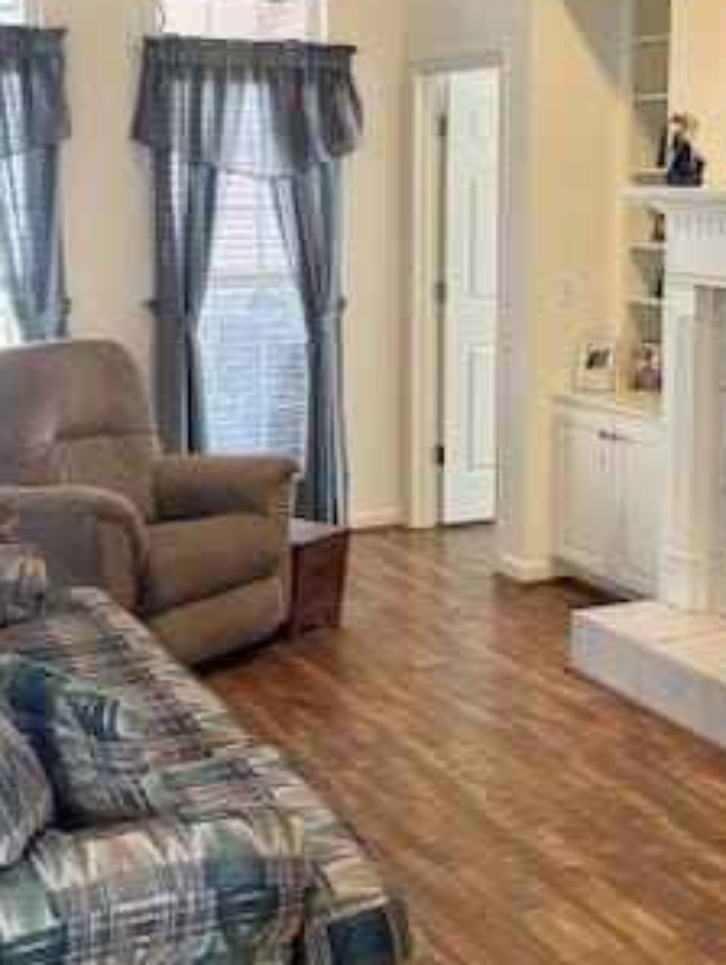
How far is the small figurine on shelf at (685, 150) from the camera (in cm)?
502.0
